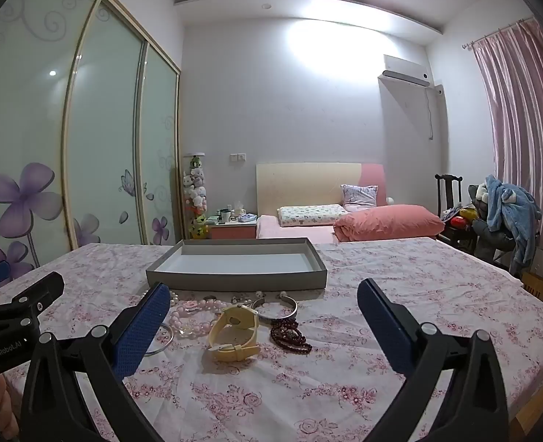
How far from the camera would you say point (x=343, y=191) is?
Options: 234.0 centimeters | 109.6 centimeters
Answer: 234.0 centimeters
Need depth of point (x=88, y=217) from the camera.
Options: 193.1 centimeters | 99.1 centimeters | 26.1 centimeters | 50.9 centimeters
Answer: 99.1 centimeters
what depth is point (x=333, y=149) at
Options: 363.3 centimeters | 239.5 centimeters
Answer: 239.5 centimeters
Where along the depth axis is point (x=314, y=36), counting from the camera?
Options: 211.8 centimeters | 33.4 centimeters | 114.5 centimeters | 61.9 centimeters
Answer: 211.8 centimeters
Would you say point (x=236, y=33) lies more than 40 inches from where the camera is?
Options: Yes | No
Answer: Yes
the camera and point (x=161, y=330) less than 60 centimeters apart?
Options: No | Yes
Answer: Yes
